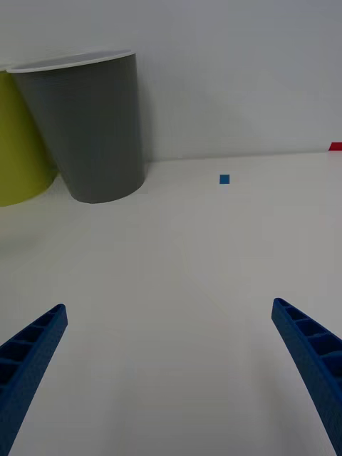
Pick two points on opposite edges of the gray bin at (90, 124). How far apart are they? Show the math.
Actual size ~ 28.9 cm
Edge pixels: (70, 57), (93, 203)
Apparent size = sqrt((93 - 70)**2 + (203 - 57)**2) = 148 px
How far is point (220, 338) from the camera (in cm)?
28.4
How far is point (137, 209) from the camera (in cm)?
51.3
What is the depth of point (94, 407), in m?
0.260
